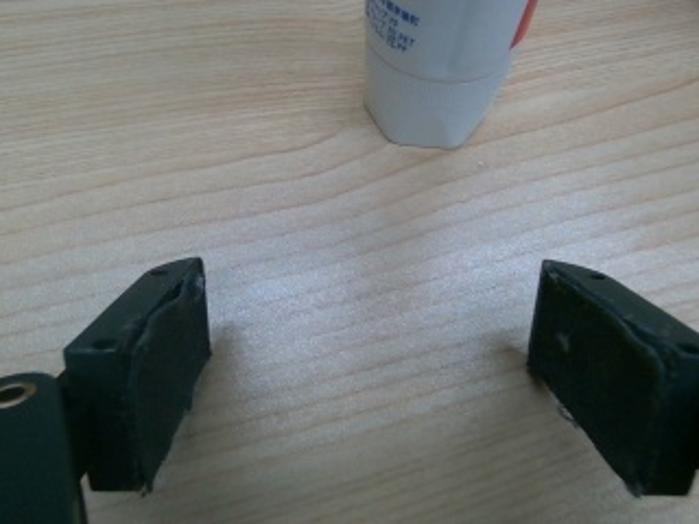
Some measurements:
Please tell me whether the point at 520,193 or the point at 38,328 is farther from the camera.
The more distant is the point at 520,193.
What depth does the camera see the point at 285,167 at?
Around 12.9 centimetres.
Is it the case that the point at 158,498 lies farther from the camera than the point at 536,79? Return a boolean.
false
What's the depth to the point at 413,459?
Its depth is about 9.7 centimetres.
For this image, determine the depth of the point at 138,341.
Depth: 6.5 centimetres.
Please determine how far apart the point at 536,79 and the point at 413,459 are.
About 11.9 centimetres.
